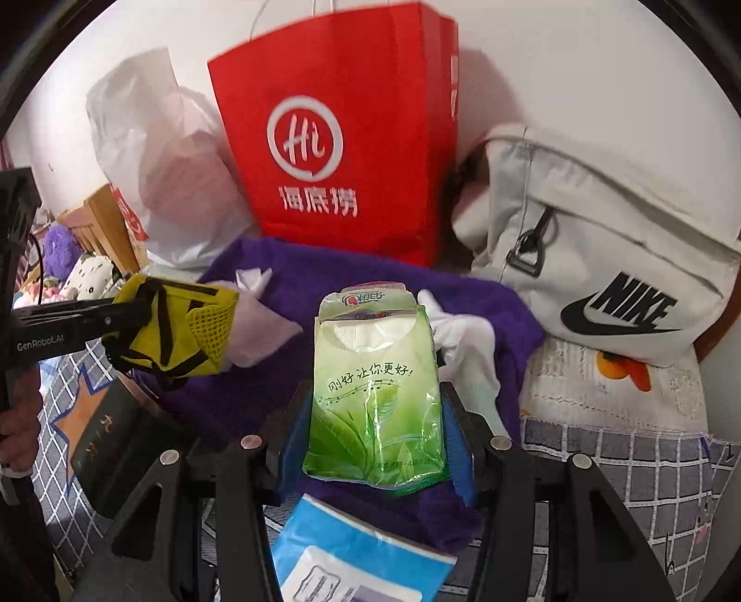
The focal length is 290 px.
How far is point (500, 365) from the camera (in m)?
0.197
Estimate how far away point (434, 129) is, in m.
0.190
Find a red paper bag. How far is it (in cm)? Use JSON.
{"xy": [338, 107], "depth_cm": 18.4}
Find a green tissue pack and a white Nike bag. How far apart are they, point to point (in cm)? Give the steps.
Green tissue pack: at (376, 412), depth ≈ 9.9 cm
White Nike bag: at (611, 260), depth ≈ 16.8 cm
Gap across the image ≈ 20.3 cm
Depth gap = 16.8 − 9.9 = 6.9 cm
Straight-line distance = √(gap across the image² + depth gap²) = √(20.3² + 6.9²) = 21.4 cm
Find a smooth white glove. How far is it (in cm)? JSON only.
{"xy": [464, 337], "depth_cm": 18.8}
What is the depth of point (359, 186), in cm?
23.6
